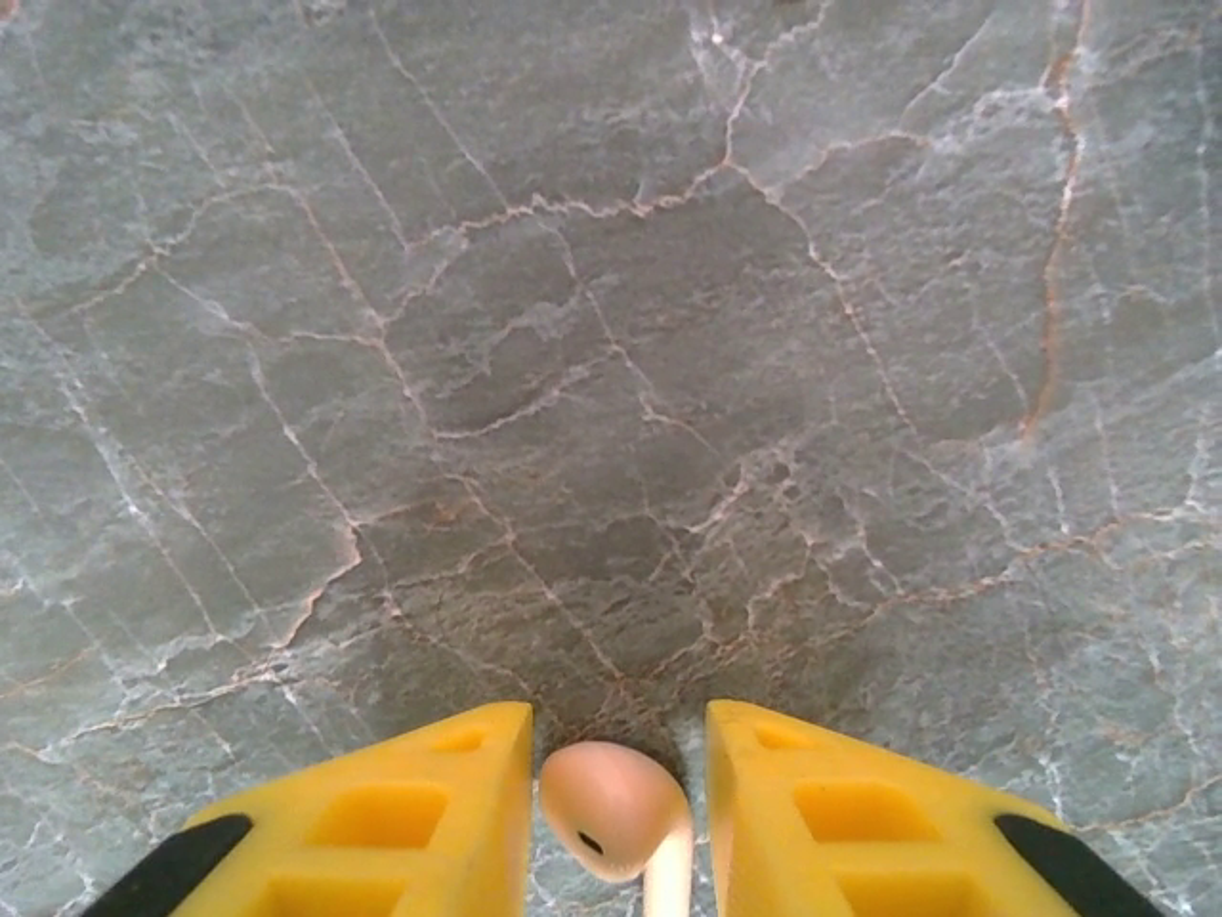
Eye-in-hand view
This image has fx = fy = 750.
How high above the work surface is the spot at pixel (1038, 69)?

around 0.000m

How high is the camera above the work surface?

around 0.079m

